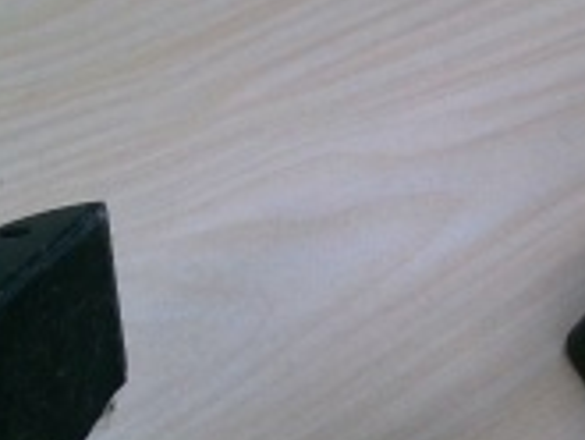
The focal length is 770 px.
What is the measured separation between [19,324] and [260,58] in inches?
6.18

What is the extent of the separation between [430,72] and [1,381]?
171mm

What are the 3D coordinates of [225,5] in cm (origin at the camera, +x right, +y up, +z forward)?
(-1.9, 6.3, 23.5)

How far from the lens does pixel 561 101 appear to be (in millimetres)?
220

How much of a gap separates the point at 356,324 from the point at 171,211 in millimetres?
55

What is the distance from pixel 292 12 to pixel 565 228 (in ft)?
0.339

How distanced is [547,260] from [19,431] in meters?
0.147

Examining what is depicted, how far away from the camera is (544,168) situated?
208mm

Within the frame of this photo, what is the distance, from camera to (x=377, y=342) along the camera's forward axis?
18.4cm

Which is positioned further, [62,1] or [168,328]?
[62,1]

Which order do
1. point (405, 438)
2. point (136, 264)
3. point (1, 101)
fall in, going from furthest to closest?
1. point (1, 101)
2. point (136, 264)
3. point (405, 438)

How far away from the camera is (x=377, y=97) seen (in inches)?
8.64

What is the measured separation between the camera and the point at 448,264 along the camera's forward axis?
19.4 cm

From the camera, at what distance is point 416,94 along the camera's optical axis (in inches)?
8.67

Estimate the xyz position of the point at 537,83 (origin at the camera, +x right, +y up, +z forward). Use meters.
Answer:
(0.073, 0.041, 0.223)

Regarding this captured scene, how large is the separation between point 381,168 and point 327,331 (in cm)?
4.9

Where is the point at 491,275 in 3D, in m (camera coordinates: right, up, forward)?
(0.051, -0.014, 0.193)

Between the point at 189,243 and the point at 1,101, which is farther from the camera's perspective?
the point at 1,101

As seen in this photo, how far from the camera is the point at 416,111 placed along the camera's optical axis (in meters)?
0.217

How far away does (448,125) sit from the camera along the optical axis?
0.215 meters

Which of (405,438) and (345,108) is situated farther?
(345,108)

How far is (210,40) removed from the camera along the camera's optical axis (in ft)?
0.750

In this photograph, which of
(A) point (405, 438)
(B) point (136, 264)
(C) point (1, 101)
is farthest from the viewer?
(C) point (1, 101)
